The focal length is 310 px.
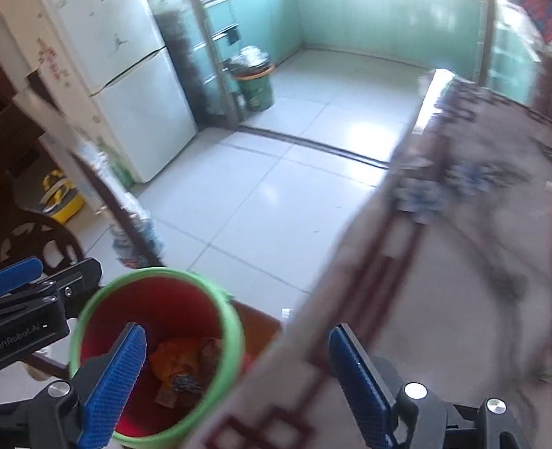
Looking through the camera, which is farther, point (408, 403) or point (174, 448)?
point (174, 448)

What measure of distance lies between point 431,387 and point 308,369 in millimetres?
104

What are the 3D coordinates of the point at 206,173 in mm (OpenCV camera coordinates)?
(-353, -266, 1550)

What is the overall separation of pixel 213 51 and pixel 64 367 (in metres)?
1.50

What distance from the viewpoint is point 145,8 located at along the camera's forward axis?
1.11 m

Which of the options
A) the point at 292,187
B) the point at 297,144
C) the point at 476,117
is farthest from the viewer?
the point at 297,144

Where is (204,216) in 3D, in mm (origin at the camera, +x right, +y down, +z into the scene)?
(-323, -37, 1365)

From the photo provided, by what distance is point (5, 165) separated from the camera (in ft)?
1.09

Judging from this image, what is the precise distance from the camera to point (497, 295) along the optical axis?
0.23 m

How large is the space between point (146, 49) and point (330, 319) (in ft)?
4.97

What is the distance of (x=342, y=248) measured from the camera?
307 millimetres

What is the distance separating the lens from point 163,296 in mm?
421

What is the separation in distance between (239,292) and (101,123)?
1.04 meters

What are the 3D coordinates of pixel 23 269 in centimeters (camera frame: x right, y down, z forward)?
(-19.0, 3.0, 17.3)

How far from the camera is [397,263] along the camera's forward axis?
10.77 inches

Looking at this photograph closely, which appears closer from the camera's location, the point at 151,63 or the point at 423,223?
the point at 423,223

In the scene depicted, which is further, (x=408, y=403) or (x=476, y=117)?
(x=476, y=117)

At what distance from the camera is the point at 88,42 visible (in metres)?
0.96

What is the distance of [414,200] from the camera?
0.32 meters

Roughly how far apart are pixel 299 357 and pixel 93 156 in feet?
1.43

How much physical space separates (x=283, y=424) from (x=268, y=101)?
1.90 meters

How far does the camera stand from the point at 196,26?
1318mm

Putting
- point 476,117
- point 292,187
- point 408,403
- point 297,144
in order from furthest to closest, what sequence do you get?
1. point 297,144
2. point 292,187
3. point 476,117
4. point 408,403
